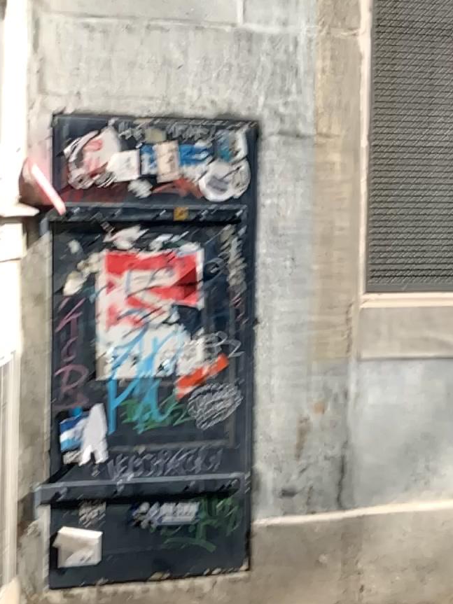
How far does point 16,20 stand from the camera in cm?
282

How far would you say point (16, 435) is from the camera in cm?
290

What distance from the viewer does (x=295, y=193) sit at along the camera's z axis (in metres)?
3.17

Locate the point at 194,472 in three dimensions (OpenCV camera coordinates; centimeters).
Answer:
(-9, 47, 312)

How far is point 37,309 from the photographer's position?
2.96 m

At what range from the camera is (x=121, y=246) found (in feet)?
9.81

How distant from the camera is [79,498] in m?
3.01

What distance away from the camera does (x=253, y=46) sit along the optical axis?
3084 millimetres

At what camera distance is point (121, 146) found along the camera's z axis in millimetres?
2973

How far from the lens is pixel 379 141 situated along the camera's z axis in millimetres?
3318
